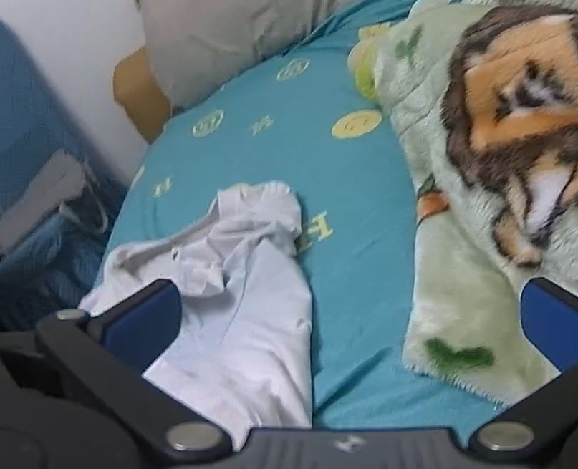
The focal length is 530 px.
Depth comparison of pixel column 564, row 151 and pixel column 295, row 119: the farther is pixel column 295, row 119.
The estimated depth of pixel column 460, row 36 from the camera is 34 cm.
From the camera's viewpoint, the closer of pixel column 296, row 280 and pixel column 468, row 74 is pixel column 468, row 74.
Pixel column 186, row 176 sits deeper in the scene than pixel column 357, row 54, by 12 cm.
